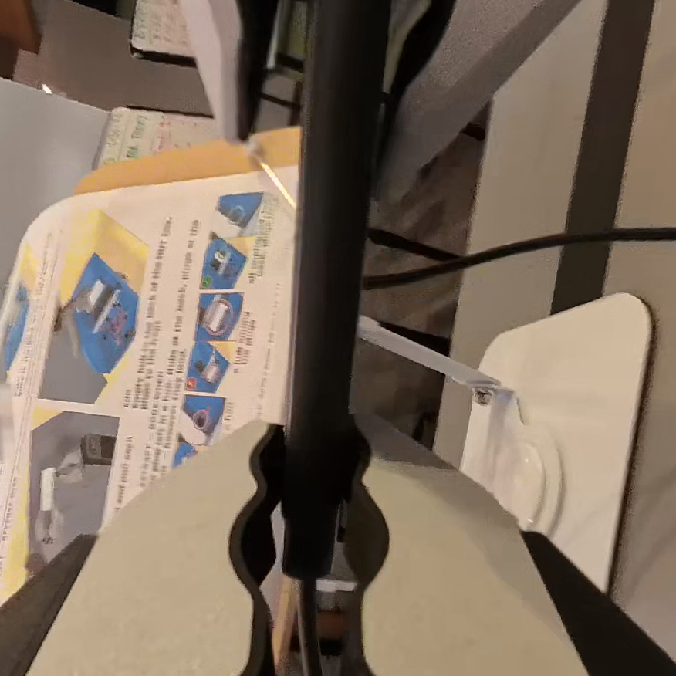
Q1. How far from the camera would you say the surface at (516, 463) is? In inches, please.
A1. Depth: 15.3 in.

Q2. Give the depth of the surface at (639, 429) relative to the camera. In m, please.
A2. Around 0.317 m.

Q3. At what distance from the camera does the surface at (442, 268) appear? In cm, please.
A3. Looks like 55.1 cm.

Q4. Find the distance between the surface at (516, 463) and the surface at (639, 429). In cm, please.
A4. roughly 8.7 cm

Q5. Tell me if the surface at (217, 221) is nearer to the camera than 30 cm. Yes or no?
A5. no

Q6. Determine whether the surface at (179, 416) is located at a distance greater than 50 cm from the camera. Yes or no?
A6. no

